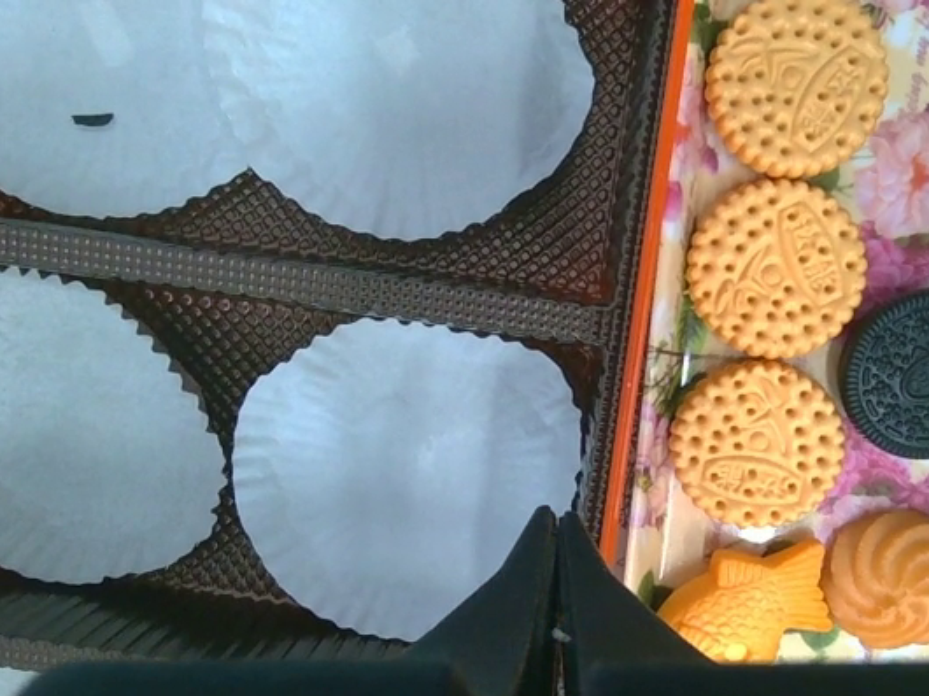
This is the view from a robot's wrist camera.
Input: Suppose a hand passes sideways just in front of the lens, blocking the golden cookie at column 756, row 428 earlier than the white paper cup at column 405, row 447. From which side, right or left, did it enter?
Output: right
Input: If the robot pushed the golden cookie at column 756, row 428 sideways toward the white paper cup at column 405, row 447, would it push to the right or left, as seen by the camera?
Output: left
